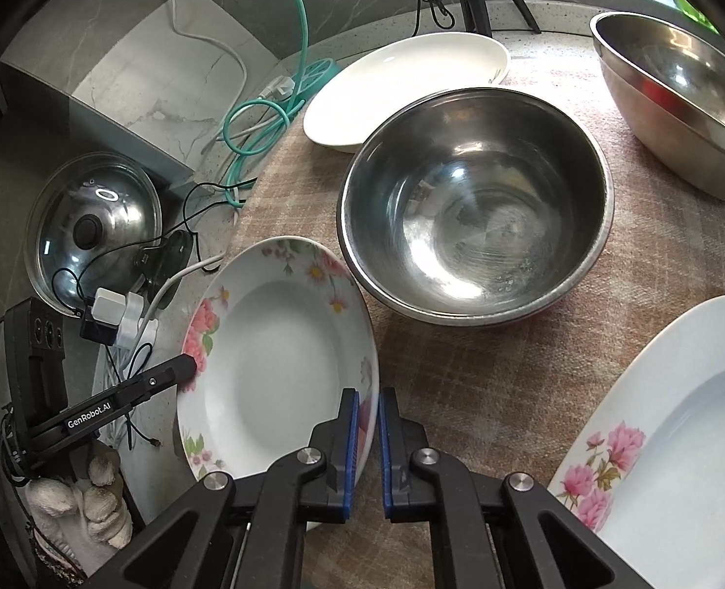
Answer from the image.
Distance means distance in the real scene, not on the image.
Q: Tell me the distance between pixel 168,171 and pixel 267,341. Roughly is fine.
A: Around 44 centimetres, point to point.
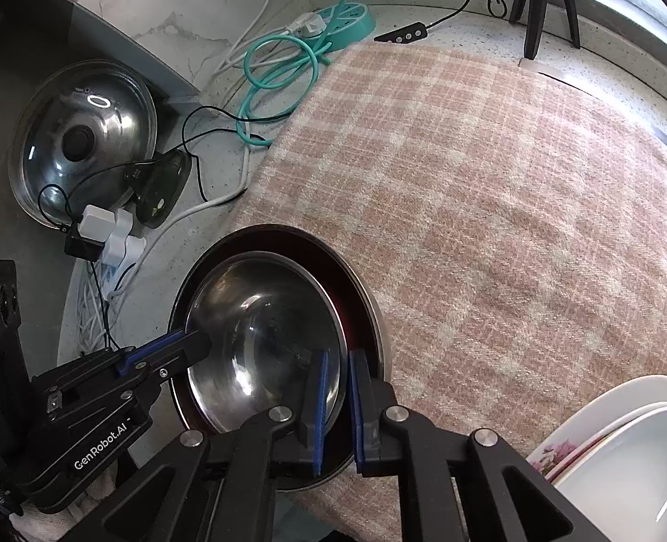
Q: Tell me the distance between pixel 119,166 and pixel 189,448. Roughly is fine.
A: Around 53 centimetres, point to point.
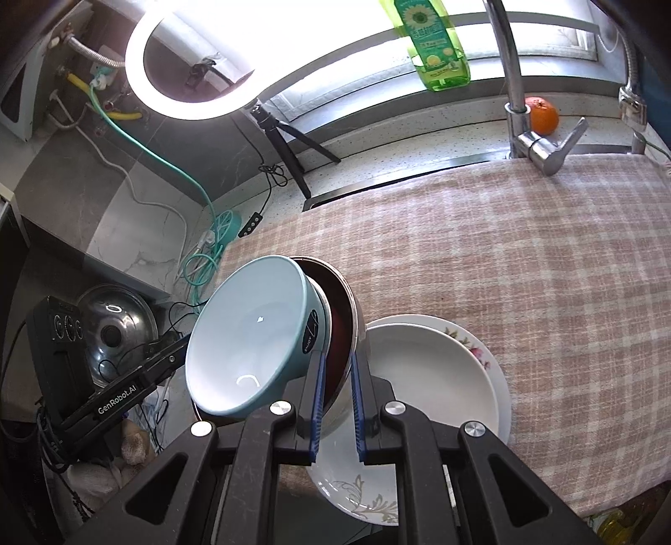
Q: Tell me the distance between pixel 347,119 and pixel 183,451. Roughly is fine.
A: Around 52 centimetres, point to point.
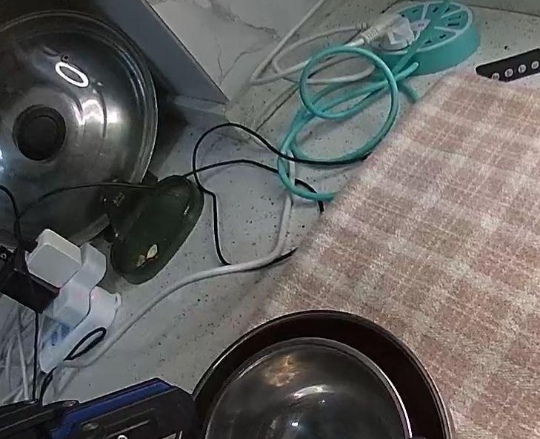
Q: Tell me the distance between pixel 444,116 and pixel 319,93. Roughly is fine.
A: Around 19 centimetres, point to point.
